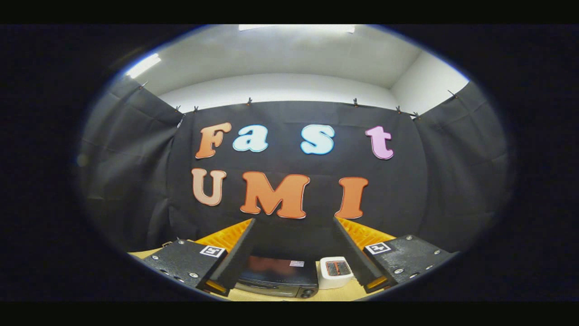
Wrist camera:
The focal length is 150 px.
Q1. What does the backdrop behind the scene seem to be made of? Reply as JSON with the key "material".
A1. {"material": "fabric"}

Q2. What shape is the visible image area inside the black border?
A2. It is roughly oval.

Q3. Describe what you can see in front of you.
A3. Large colourful letters hang on a dark backdrop, with pale walls and a ceiling visible above it. Below them, a dark appliance and a small white object with a dark face sit on a light-coloured surface. The two fingers of a gripper reach in from the lower left and right.

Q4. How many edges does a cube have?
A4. Twelve edges

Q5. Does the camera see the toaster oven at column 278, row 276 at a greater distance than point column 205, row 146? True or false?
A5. false

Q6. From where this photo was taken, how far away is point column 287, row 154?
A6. 78.6 cm

